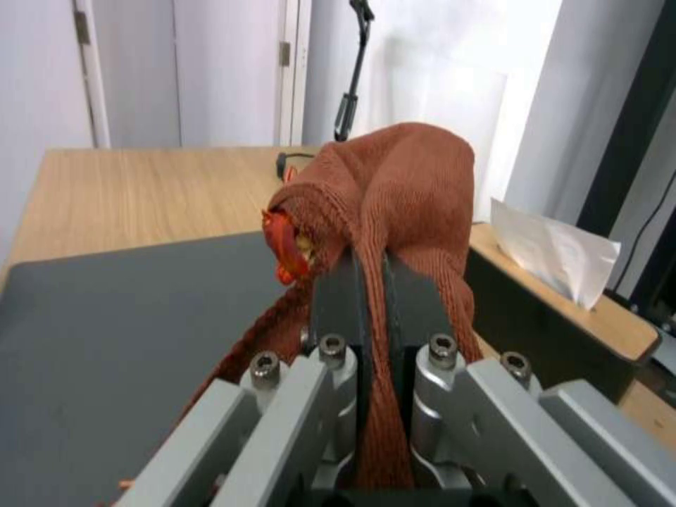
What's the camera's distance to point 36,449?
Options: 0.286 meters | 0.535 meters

0.286 meters

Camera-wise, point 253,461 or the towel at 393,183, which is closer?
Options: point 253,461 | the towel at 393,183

point 253,461

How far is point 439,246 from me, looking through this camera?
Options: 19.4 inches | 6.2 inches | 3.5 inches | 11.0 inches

6.2 inches

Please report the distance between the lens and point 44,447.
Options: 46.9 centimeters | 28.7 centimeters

28.7 centimeters

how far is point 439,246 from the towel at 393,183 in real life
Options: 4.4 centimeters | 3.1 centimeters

3.1 centimeters

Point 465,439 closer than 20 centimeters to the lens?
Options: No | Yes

Yes

